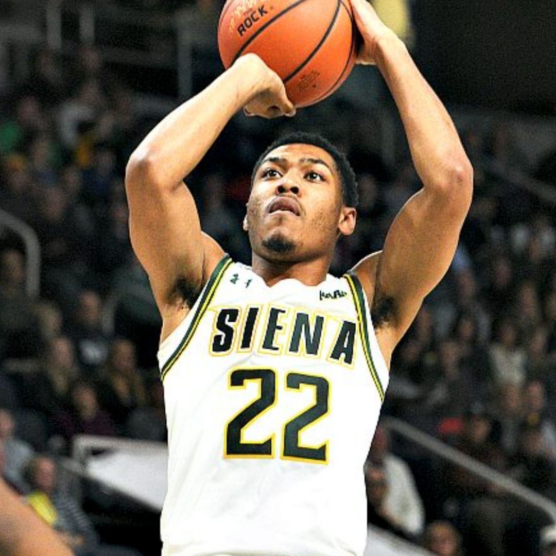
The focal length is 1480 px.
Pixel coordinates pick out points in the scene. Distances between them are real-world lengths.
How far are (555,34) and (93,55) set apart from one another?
551 centimetres

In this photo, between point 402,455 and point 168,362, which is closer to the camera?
point 168,362

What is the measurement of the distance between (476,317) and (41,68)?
461cm

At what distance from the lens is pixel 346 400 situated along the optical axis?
14.4ft

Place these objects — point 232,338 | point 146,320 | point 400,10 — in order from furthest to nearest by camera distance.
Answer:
1. point 400,10
2. point 146,320
3. point 232,338

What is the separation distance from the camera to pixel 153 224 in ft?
14.6

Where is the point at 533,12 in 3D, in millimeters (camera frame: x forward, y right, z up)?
(16781, 2891, 3008)

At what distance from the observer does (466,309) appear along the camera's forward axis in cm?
1345

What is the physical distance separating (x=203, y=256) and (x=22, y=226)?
24.4ft

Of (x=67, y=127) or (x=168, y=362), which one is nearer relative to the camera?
(x=168, y=362)

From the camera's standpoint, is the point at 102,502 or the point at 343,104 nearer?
the point at 102,502

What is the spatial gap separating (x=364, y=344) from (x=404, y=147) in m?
11.6

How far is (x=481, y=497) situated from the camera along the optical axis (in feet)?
37.4

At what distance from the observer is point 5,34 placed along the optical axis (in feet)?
49.4

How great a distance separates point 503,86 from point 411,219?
1267 centimetres

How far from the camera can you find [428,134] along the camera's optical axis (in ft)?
15.0

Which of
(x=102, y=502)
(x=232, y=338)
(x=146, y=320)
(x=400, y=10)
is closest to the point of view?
(x=232, y=338)

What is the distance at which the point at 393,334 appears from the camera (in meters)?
4.64

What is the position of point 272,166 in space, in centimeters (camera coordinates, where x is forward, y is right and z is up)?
(475, -2, 36)

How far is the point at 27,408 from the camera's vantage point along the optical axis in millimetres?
10352

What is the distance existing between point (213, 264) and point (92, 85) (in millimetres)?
9504

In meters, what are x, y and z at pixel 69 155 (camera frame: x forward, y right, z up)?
(13.23, -1.87, 1.09)

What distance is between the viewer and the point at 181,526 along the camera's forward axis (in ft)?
13.9
